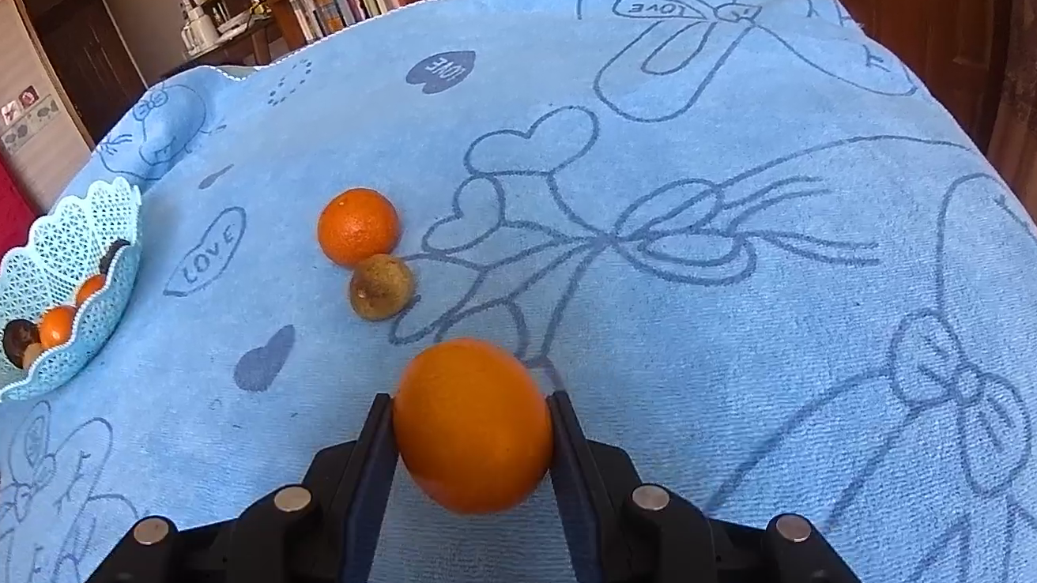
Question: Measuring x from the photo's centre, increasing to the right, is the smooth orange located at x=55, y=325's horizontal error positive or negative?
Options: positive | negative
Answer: negative

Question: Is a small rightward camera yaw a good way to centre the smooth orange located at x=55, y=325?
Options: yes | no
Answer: no

